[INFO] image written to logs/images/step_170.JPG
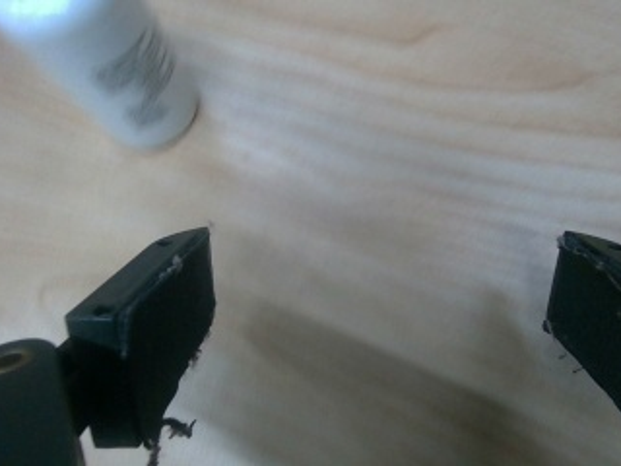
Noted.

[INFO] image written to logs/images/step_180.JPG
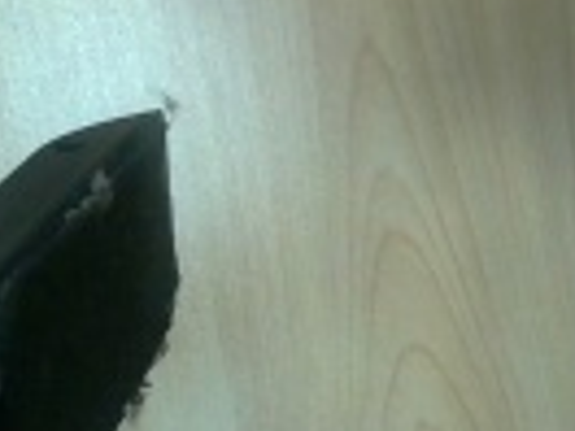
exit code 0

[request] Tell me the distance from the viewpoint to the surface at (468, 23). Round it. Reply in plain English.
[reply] Somewhere near 22 centimetres.
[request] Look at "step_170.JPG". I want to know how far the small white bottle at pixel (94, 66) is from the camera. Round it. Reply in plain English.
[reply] Looks like 10 centimetres.
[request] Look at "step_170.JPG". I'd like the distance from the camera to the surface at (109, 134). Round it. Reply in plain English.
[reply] Roughly 14 centimetres.
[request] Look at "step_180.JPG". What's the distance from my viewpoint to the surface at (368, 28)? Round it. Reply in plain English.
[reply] Approximately 22 centimetres.
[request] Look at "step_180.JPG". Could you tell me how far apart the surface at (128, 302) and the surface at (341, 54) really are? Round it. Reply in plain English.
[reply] Approximately 14 centimetres.
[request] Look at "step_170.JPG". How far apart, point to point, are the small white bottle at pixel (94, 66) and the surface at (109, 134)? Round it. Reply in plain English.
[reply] About 4 centimetres.
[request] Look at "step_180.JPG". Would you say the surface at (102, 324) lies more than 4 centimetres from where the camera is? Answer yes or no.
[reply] yes
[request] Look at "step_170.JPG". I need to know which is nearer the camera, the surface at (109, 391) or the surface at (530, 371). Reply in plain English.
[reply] Closer: the surface at (109, 391)
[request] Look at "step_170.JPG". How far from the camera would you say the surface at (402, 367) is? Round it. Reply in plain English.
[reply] About 11 centimetres.
